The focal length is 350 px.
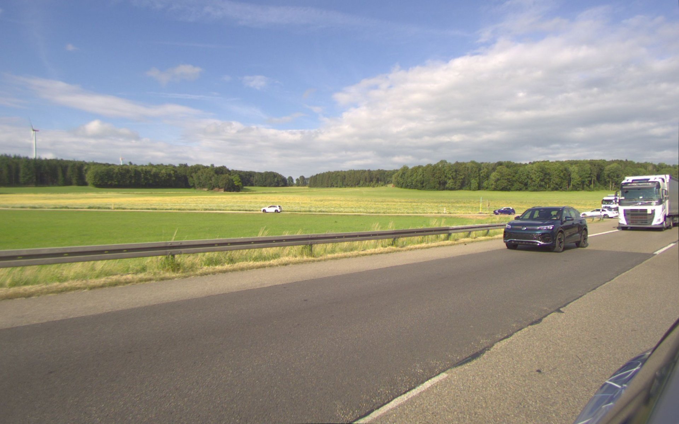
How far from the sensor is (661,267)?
8.87 m

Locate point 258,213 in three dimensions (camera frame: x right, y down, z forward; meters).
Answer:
(-16.23, 1.14, 74.69)

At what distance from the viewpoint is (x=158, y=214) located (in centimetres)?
7430

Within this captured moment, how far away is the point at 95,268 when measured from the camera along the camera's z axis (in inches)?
418

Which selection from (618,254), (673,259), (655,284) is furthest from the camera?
(618,254)

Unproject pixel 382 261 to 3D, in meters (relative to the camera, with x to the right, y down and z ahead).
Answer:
(1.37, 1.48, 10.05)

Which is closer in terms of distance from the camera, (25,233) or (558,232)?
(558,232)

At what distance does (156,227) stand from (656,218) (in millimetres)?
49143

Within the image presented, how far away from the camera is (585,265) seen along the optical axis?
30.0 feet

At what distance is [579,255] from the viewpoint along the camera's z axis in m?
11.1

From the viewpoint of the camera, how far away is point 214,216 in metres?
68.6

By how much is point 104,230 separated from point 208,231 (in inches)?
478

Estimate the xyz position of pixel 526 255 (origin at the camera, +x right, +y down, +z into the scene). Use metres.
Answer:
(6.11, 1.46, 11.18)

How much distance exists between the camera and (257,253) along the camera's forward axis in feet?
42.6

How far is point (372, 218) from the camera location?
6145cm

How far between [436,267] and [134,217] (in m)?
66.4

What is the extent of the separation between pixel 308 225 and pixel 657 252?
3831 centimetres

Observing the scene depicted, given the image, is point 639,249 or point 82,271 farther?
point 639,249

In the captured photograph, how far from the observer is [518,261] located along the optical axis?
9992 mm

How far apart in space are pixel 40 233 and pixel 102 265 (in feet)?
111

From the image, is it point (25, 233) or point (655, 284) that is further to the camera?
point (25, 233)

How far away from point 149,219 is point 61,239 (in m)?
27.0

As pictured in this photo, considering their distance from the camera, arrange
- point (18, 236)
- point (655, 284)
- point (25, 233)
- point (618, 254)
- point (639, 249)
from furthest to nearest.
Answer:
1. point (25, 233)
2. point (18, 236)
3. point (639, 249)
4. point (618, 254)
5. point (655, 284)
